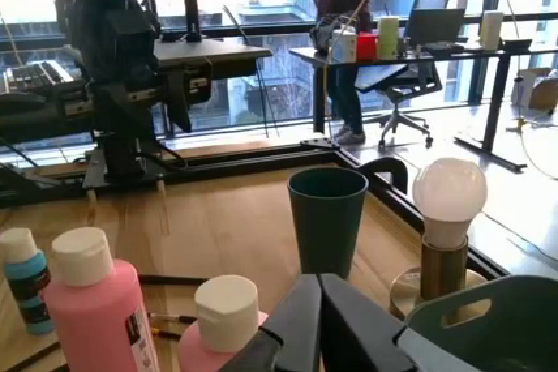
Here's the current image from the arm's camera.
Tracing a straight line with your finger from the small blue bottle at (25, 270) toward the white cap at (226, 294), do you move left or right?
right
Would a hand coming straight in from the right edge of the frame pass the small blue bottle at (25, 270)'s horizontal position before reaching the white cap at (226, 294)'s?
no
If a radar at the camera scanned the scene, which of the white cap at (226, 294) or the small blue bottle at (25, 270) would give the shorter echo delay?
the white cap
